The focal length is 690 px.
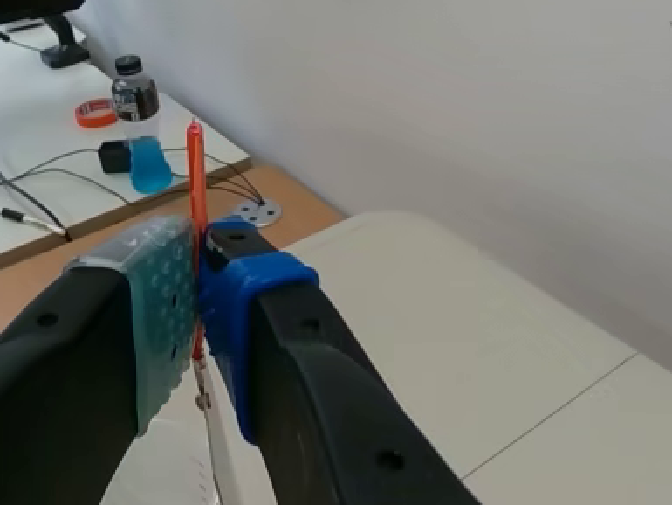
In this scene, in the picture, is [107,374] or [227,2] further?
[227,2]

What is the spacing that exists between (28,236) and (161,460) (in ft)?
2.434

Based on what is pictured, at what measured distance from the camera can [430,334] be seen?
22.48 inches

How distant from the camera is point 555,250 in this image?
0.775 meters

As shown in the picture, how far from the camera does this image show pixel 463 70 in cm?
77.2

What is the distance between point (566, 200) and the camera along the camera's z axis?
73.5cm

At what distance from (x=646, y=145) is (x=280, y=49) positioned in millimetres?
584

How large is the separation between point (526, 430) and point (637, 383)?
100 mm

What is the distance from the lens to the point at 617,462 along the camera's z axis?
1.570 ft

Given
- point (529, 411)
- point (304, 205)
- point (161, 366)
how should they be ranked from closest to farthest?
point (161, 366) < point (529, 411) < point (304, 205)

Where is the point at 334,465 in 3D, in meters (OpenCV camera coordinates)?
(0.000, 0.021, 0.067)

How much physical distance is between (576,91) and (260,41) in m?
0.559

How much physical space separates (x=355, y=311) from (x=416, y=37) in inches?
14.87

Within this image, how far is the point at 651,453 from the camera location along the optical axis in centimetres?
48.4

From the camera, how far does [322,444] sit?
0.231 feet

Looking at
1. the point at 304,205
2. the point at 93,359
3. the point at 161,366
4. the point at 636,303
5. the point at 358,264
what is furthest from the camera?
the point at 304,205

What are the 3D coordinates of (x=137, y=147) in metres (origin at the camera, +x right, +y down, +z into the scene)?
(-0.329, -0.173, 1.099)

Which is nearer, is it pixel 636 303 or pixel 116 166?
pixel 636 303

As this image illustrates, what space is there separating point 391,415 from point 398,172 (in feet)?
2.860

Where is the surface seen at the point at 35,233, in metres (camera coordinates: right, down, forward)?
(-0.469, -0.030, 1.025)

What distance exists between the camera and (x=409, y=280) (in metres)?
0.624

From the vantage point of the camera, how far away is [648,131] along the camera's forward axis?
0.631m

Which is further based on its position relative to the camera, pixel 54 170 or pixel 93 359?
pixel 54 170
